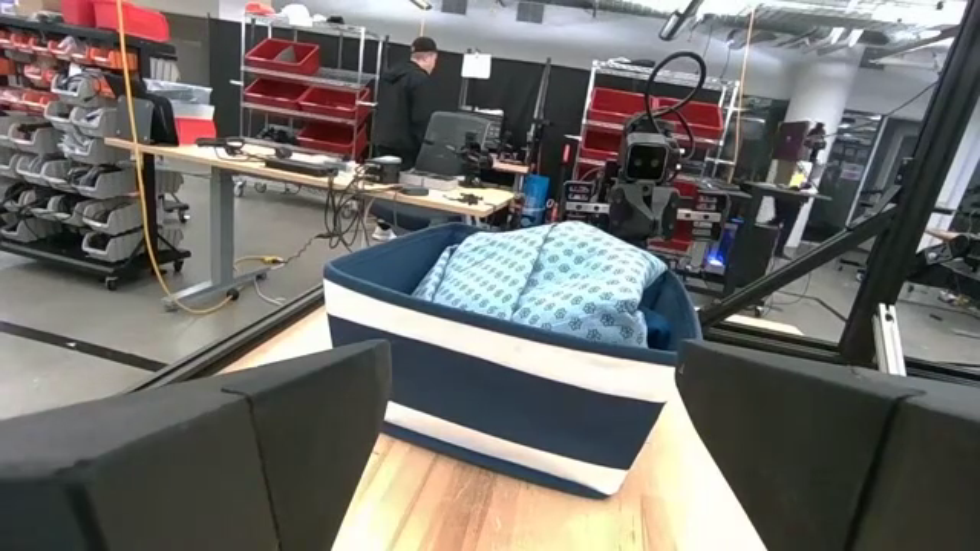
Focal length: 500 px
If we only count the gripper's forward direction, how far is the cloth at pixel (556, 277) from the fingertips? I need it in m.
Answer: The cloth at pixel (556, 277): 0.298 meters.
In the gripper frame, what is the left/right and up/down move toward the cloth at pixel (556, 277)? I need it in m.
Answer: It's 0.041 meters right and 0.086 meters down.
